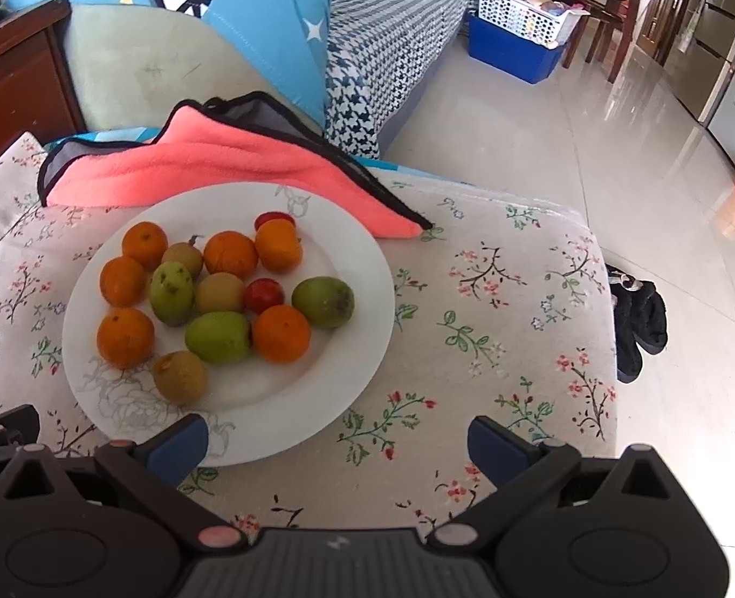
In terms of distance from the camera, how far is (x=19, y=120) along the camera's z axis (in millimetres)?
281

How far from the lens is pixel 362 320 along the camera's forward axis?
0.737 ft

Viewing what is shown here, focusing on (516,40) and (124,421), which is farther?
(516,40)

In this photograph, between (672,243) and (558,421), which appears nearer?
(558,421)

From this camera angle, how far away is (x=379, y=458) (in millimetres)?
193

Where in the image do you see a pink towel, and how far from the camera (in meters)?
(213,169), 0.291 meters

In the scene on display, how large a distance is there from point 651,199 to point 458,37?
3.794ft

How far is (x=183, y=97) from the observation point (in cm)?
34.5

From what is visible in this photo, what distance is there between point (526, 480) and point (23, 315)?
31.2 centimetres

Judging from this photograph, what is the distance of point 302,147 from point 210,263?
0.12 metres

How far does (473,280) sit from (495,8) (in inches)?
62.25

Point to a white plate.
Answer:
[364, 284]

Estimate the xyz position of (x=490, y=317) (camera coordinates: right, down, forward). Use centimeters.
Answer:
(8.1, 1.1, 25.5)

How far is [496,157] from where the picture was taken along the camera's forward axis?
3.249ft

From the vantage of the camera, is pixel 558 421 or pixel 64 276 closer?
pixel 558 421

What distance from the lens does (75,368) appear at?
18.3cm

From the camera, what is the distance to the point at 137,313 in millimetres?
193

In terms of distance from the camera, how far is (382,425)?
0.20m

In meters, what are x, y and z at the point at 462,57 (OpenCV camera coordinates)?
(0.421, -1.026, 1.454)
